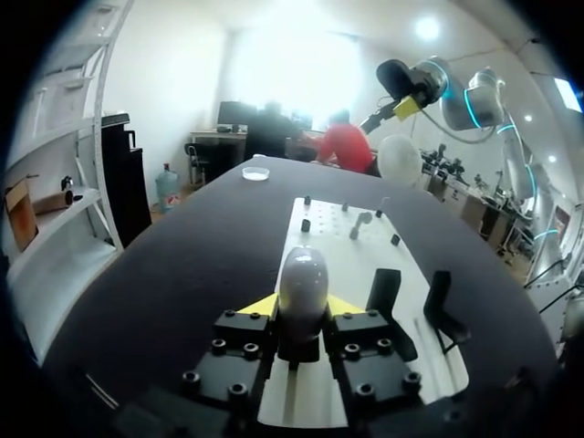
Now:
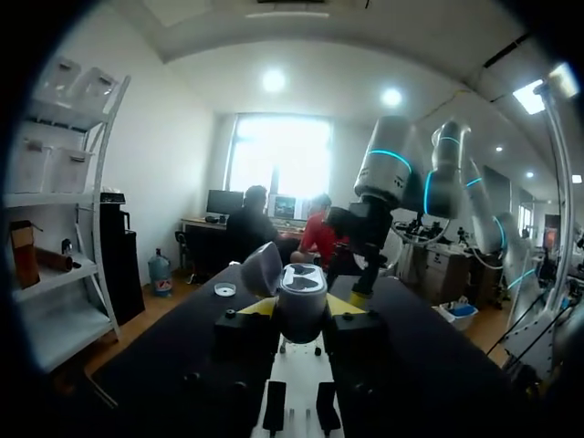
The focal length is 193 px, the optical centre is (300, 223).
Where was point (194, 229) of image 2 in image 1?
[205, 140]
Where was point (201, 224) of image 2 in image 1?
[212, 134]
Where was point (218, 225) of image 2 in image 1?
[231, 135]
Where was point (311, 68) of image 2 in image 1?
out of view
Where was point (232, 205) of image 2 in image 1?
[245, 116]
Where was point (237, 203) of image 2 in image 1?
[251, 113]
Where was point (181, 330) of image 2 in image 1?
[202, 217]
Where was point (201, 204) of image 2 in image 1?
[212, 117]
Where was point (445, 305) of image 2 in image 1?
hidden
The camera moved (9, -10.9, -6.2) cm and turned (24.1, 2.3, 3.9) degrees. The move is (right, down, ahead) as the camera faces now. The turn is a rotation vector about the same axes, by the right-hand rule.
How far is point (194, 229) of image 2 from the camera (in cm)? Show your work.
Match in image 1: (205, 140)
Lens distortion: too large to triangulate
Depth ≈ 229.9 cm
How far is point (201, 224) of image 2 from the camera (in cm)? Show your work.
Match in image 1: (212, 134)
Lens distortion: too large to triangulate
Depth ≈ 215.0 cm
